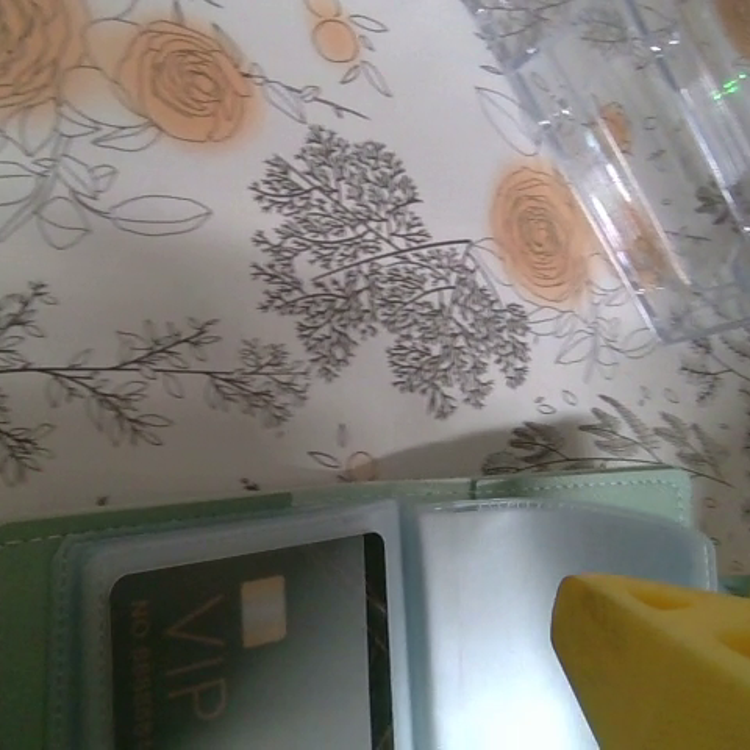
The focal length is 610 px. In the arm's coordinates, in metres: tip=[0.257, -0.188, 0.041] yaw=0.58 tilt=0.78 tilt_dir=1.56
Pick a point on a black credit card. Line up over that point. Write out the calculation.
Black credit card: pixel (252, 641)
Going straight down, the gripper lands at: (269, 589)
Error right in the image ~ -0.002 m
Error up in the image ~ -0.009 m
Image right, in the arm's axes = (cos(yaw), sin(yaw)) = (cos(0.58), sin(0.58)) = (0.836, 0.548)
Image up, in the arm's axes = (-sin(yaw), cos(yaw)) = (-0.548, 0.836)
Move = error right * image right + error up * image up = -0.002 * (0.836, 0.548) + (-0.009) * (-0.548, 0.836) = (0.003, -0.009) m
Target = tip + move = (0.257, -0.188) + (0.003, -0.009) = (0.260, -0.197) m
Distance to move = sqrt(0.003**2 + (-0.009)**2) = 0.009 m
Lined up to begin with (within 0.02 m)? 0.009 < 0.02, so yes
